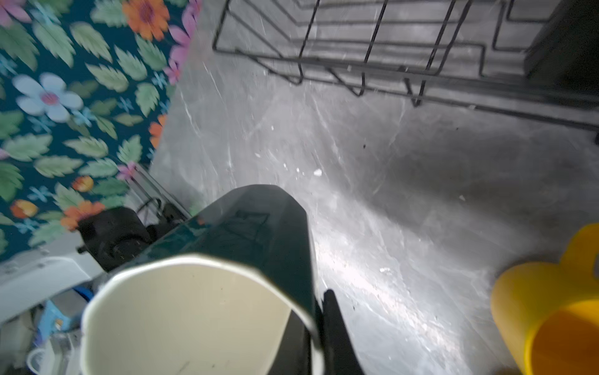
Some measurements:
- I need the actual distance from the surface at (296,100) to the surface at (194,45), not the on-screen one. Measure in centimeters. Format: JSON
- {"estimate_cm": 37.5}
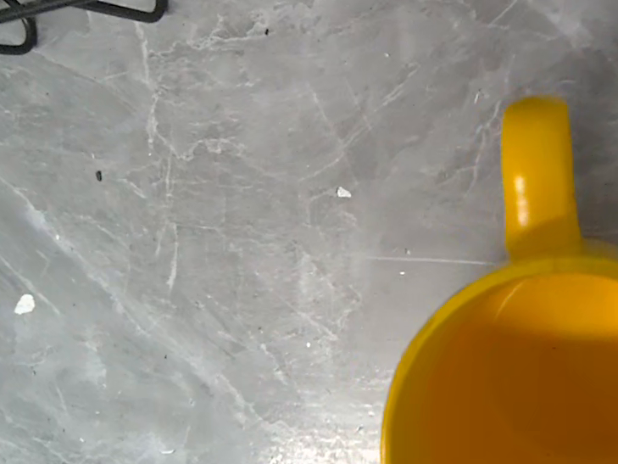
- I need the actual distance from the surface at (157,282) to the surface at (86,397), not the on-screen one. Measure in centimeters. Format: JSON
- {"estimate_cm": 6.8}
